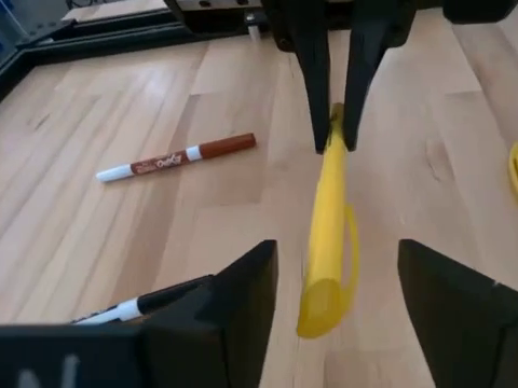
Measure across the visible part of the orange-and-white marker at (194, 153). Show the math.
Physical size ~ 13.8 cm
Edge pixels: (96, 177), (255, 139)
Apparent size = sqrt((255 - 96)**2 + (177 - 139)**2) = 163 px
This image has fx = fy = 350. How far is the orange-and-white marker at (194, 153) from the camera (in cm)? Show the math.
Distance = focal length * physical size / apparent size = 350 * 13.8 / 163 = 29.6 cm
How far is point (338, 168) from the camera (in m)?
0.147
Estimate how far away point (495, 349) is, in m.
0.061
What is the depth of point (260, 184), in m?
0.267
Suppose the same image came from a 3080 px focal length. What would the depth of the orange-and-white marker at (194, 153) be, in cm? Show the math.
Distance = focal length * physical size / apparent size = 3080 * 13.8 / 163 = 260.8 cm
